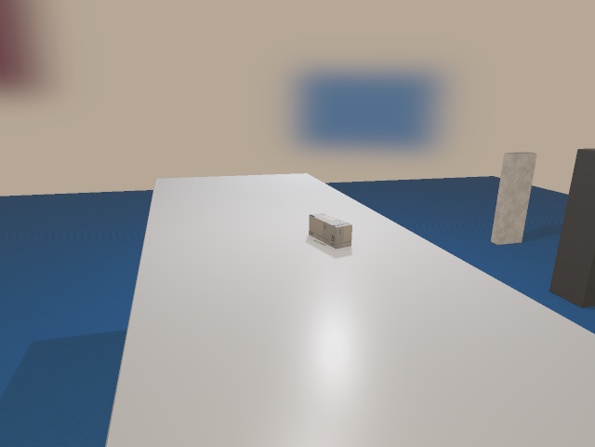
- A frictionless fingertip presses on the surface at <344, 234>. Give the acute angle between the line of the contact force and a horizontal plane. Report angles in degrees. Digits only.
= 0
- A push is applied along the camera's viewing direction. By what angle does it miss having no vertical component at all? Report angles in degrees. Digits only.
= 16
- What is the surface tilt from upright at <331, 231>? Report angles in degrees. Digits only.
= 1
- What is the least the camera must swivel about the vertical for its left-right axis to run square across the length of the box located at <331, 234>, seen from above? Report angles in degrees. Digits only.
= 30
